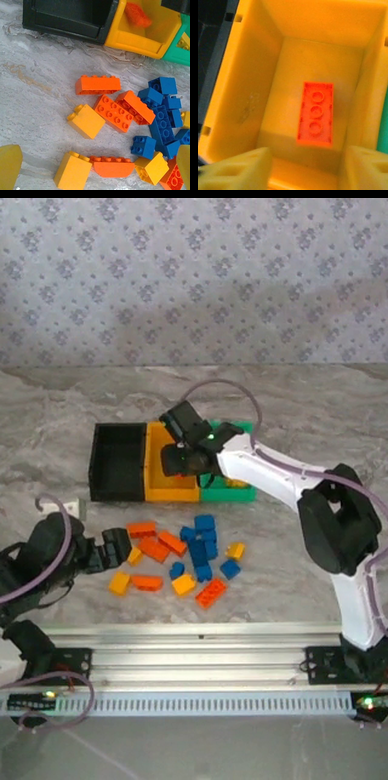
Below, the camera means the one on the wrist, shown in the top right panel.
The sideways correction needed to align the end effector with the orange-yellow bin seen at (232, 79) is 0.06 m to the left.
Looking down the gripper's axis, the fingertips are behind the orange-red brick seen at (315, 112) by 0.05 m.
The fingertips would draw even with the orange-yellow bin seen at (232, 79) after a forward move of 0.04 m.
